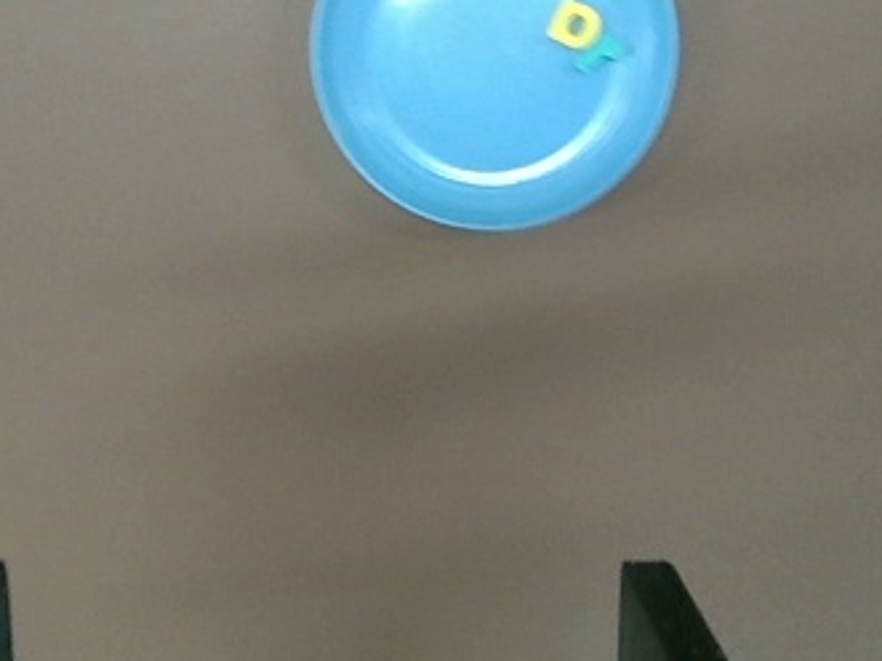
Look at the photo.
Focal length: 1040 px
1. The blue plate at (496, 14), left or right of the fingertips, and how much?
right by 7.2cm
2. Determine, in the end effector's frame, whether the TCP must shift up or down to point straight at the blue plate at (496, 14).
up
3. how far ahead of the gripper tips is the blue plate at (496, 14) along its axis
roughly 42.4cm
